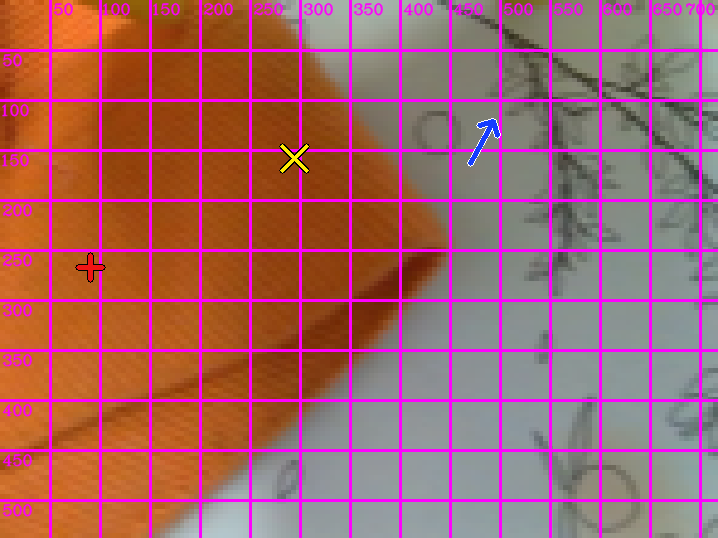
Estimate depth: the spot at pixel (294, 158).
86mm.
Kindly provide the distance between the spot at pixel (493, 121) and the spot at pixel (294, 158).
26mm.
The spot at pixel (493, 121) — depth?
86mm.
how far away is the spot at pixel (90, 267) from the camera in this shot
90mm.
